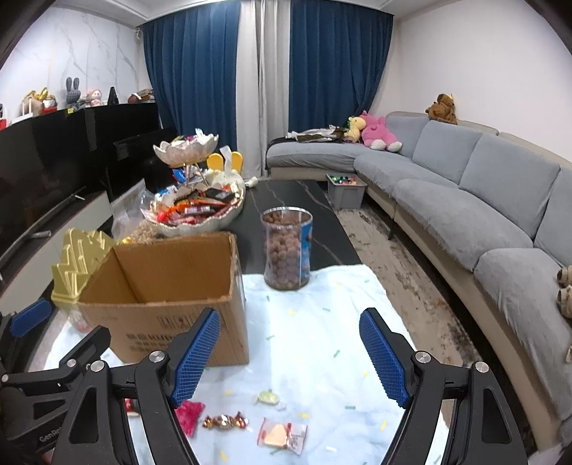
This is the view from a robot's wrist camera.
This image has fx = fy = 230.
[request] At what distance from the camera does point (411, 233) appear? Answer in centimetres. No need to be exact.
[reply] It's about 110 centimetres away.
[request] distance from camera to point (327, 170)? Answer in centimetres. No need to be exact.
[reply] Approximately 189 centimetres.
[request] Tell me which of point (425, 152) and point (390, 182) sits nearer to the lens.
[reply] Point (390, 182) is the nearer one.
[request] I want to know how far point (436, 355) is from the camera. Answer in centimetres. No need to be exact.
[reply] About 64 centimetres.
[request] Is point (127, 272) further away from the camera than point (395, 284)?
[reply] no
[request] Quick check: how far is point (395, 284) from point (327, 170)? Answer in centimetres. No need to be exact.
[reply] About 119 centimetres, straight-line.
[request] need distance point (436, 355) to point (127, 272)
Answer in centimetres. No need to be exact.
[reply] I get 101 centimetres.
